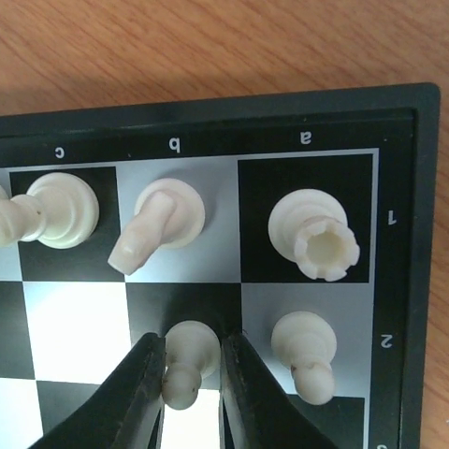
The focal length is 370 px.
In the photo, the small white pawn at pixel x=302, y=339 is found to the right of the gripper.
